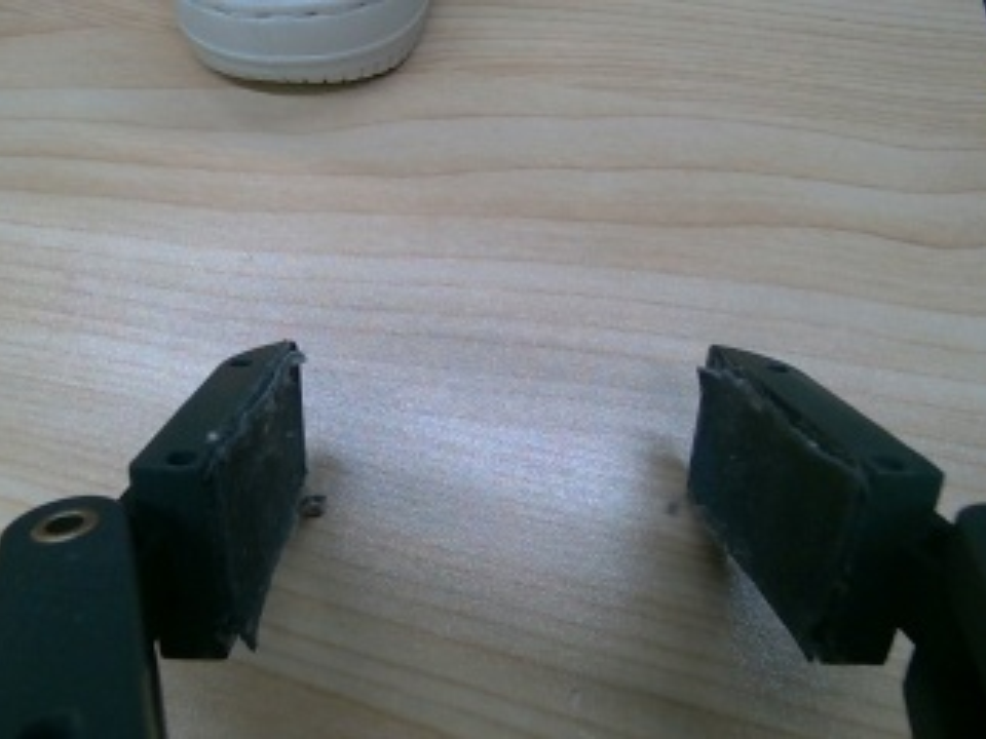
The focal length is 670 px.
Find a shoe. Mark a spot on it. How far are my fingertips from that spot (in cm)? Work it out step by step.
Where the fingertips would meet: at (498, 420), depth ≈ 11.2 cm
Shoe: at (312, 41), depth ≈ 13.8 cm
Ahead = object depth - fingertip depth = 13.8 - 11.2 = 2.6 cm
Right of the fingertips ≈ -3.6 cm
Down from the fingertips ≈ -7.7 cm
Straight-line distance = √(ahead² + right² + down²) = √(2.6² + (-3.6)² + (-7.7)²) = 8.9 cm
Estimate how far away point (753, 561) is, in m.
0.080
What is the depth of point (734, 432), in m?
0.083
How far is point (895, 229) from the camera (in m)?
0.132
